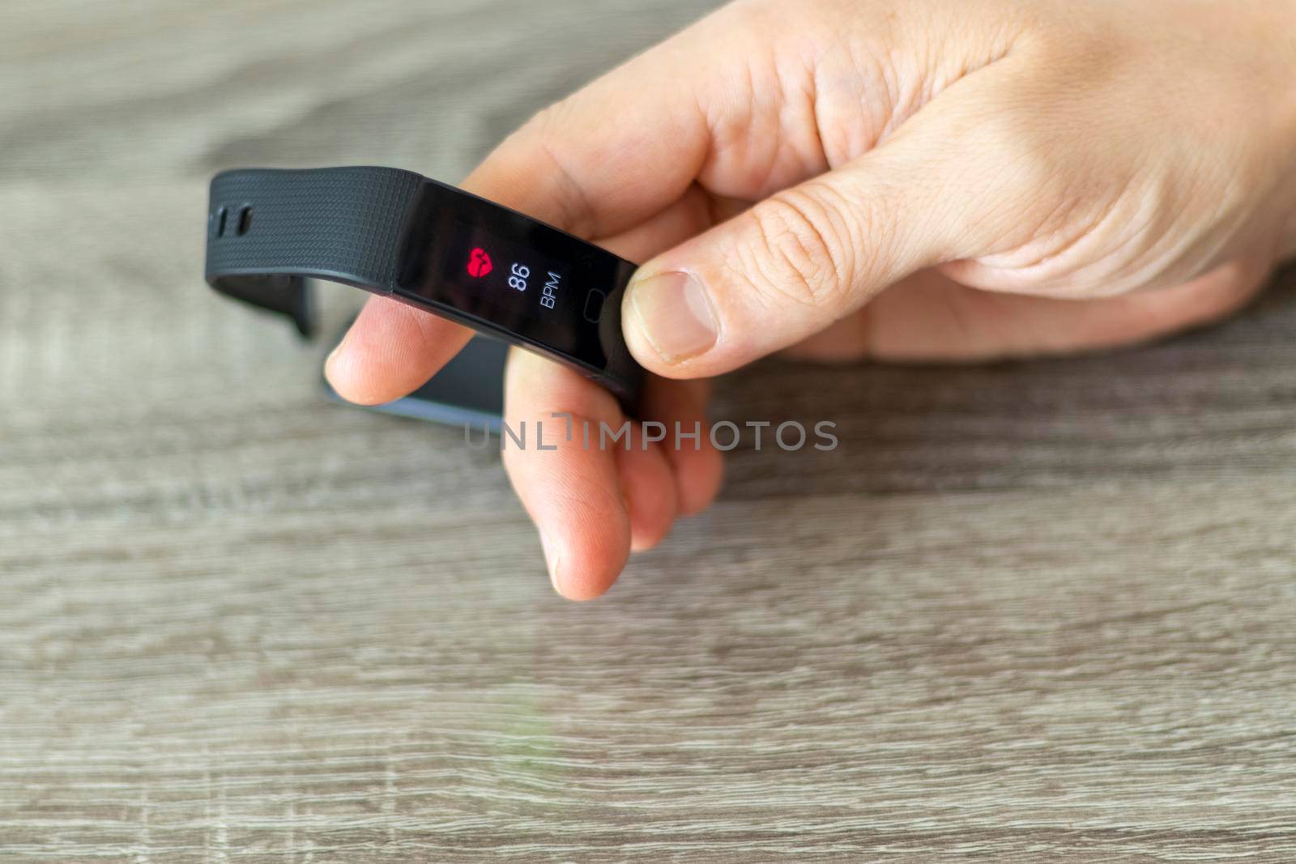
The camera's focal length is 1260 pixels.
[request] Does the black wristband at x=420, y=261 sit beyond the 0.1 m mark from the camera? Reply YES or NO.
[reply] YES
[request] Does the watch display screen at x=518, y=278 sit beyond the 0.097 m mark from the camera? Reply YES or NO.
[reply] YES
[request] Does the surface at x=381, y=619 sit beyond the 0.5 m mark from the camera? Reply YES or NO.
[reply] NO
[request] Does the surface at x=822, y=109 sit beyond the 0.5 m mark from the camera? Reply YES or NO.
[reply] NO
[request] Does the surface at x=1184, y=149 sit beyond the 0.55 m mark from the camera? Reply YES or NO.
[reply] NO
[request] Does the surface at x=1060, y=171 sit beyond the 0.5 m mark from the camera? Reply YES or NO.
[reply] NO
